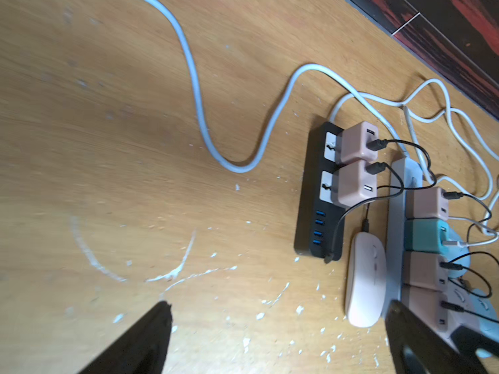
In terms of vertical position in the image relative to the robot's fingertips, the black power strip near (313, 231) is further up.
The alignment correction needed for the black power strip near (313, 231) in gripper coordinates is 44 mm right and 71 mm down.
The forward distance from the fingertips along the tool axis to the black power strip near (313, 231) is 142 mm.
